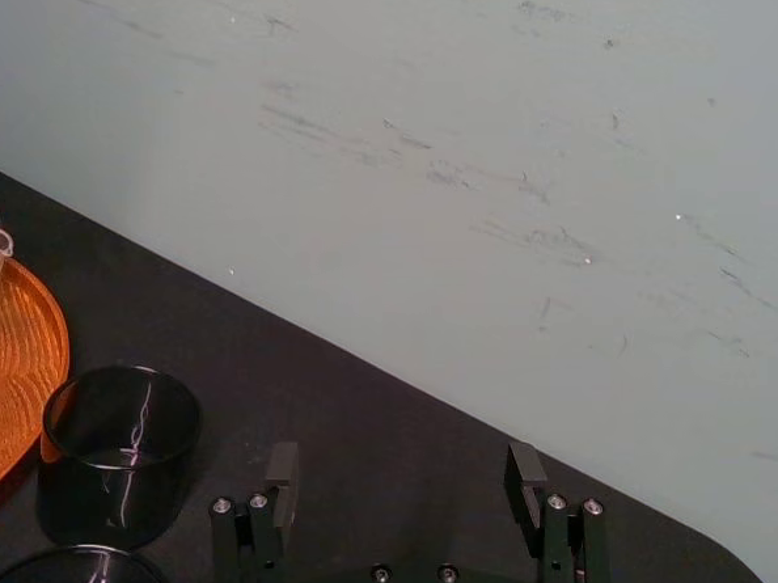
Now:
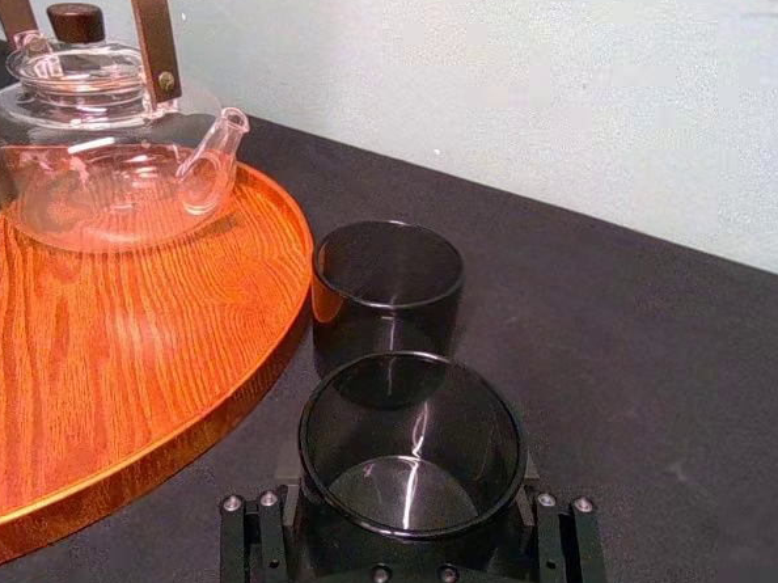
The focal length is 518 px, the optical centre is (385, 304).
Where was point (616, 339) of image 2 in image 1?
[343, 483]
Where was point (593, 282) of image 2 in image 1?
[339, 422]
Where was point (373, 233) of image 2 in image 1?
[125, 378]
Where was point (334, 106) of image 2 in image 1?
[135, 208]
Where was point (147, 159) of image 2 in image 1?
out of view
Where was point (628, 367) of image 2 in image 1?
[346, 511]
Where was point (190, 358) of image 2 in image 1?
out of view
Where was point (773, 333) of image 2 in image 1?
[468, 479]
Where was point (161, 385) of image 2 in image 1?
out of view
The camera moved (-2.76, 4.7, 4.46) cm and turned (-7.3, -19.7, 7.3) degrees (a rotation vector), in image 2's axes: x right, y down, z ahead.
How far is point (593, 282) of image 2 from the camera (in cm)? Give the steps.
Same point in image 1: (339, 422)
Lens distortion: small
With the camera's turn undone = (339, 422) rotated by (7.3, 19.7, -7.3) degrees = (531, 350)
Parallax in y = 350 - 282 = 68 px
Pixels from centre = 350 - 304 = 46 px
Depth = (focal length * move down - pixels from centre * move ahead) / parallax = (518 * 4.7 - 46 * 4.46) / 68 = (2434.6 - 205.16) / 68 = 2229.44 / 68 = 32.8 cm
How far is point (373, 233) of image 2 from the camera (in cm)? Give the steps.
Same point in image 1: (125, 378)
Lens distortion: small
With the camera's turn undone = (125, 378) rotated by (7.3, 19.7, -7.3) degrees = (329, 325)
Parallax in y = 325 - 233 = 92 px
Pixels from centre = 325 - 304 = 21 px
Depth = (focal length * move down - pixels from centre * move ahead) / parallax = (518 * 4.7 - 21 * 4.46) / 92 = (2434.6 - 93.66) / 92 = 2340.94 / 92 = 25.4 cm
